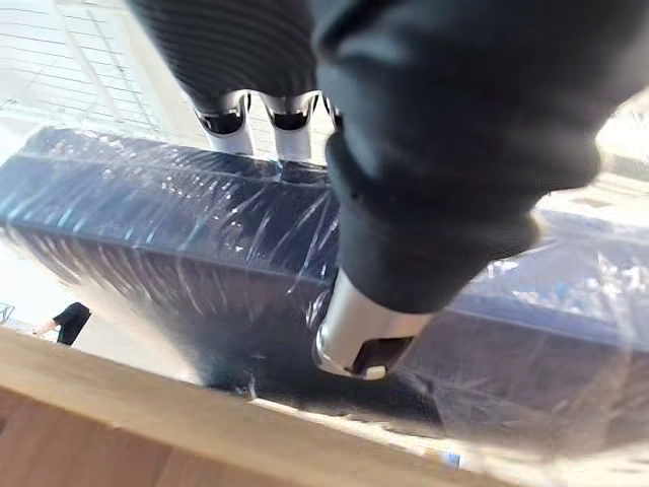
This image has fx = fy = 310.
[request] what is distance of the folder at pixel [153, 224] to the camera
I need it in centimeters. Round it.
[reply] About 9 cm.
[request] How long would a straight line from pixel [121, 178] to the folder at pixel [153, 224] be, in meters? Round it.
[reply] About 0.02 m.
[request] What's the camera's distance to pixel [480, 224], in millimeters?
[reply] About 48 mm.
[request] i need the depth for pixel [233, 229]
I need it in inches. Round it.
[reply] About 4 in.
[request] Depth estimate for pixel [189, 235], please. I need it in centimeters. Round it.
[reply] About 9 cm.
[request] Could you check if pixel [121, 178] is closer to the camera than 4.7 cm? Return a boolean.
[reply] False
